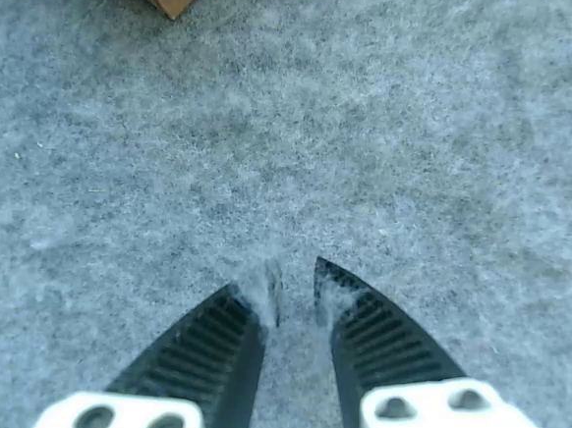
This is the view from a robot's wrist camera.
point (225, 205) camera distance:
13.9 cm
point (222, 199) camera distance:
13.9 cm
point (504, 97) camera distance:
13.1 cm
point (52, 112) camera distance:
14.8 cm
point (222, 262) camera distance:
13.8 cm
